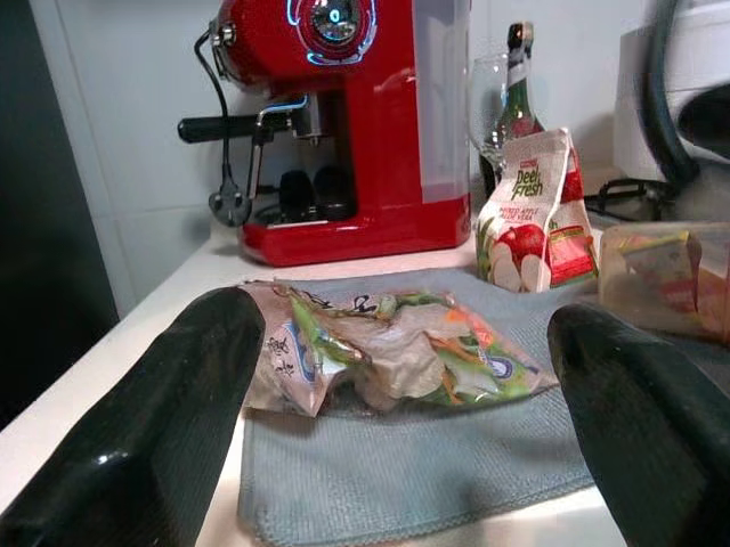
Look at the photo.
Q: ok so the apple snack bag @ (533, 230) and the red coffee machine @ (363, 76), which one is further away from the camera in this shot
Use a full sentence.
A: Depth comparison of the apple snack bag @ (533, 230) and the red coffee machine @ (363, 76): the farther is the red coffee machine.
